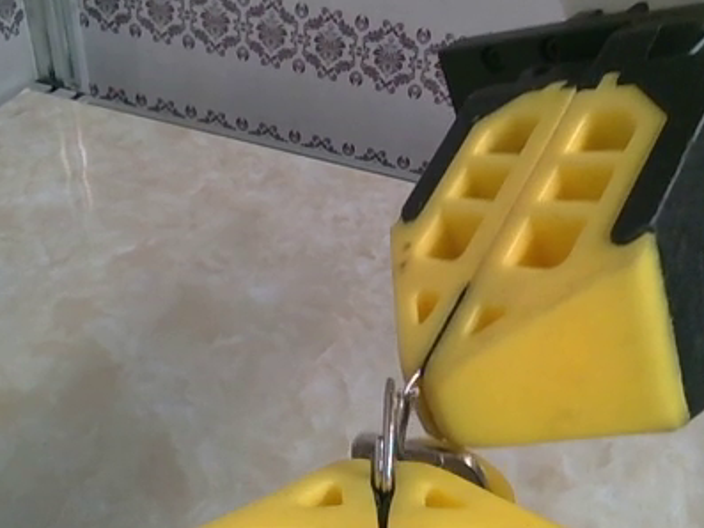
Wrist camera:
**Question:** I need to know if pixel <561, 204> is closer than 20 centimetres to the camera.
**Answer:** Yes

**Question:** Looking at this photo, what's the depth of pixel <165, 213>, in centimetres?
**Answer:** Roughly 55 centimetres

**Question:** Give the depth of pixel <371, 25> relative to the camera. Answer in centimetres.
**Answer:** Roughly 64 centimetres

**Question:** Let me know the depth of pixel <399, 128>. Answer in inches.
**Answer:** Roughly 27 inches

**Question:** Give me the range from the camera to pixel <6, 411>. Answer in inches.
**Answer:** Roughly 16 inches

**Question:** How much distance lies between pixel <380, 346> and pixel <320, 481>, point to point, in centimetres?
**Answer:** Roughly 38 centimetres

